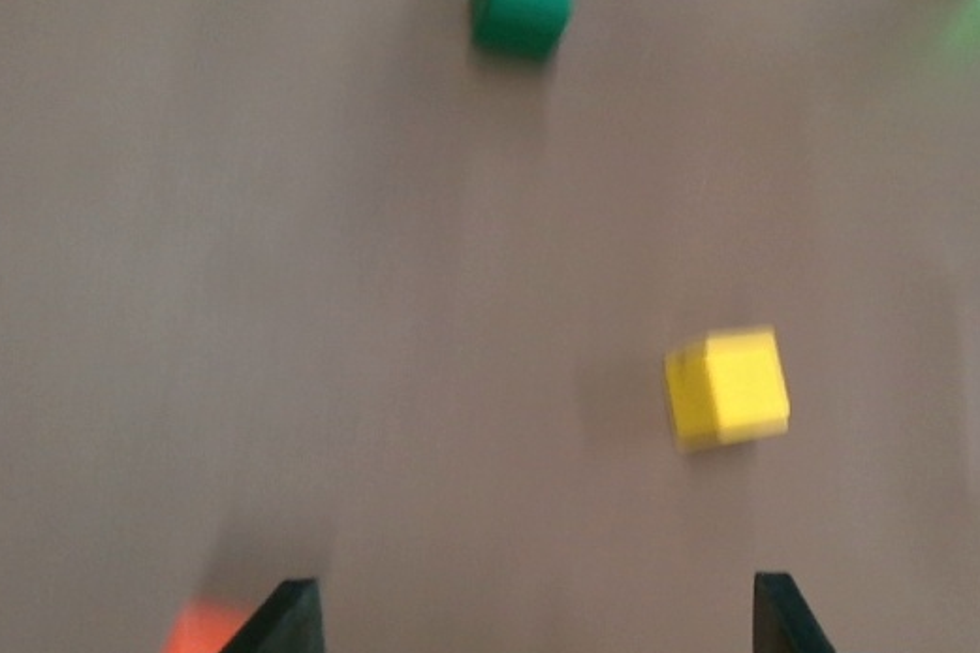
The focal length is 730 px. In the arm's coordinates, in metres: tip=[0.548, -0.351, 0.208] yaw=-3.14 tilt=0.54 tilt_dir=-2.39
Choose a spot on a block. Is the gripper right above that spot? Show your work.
Block: pixel (725, 381)
Where the gripper would land: (392, 550)
Gap right in the image ≈ 0.171 m
Gap up in the image ≈ 0.087 m
Image right, in the arm's axes = (cos(yaw), sin(yaw)) = (cos(-3.14), sin(-3.14)) = (-1.000, -0.002)
Image up, in the arm's axes = (-sin(yaw), cos(yaw)) = (0.002, -1.000)
Move = gap right × image right + gap up × image up = 0.171 × (-1.000, -0.002) + 0.087 × (0.002, -1.000) = (-0.171, -0.087) m
New position = tip + move = (0.548, -0.351) + (-0.171, -0.087) = (0.377, -0.438) m
Length of the move = √((-0.171)² + (-0.087)²) = 0.192 m
Lined up (within 0.02 m)? 0.192 ≥ 0.02, so no
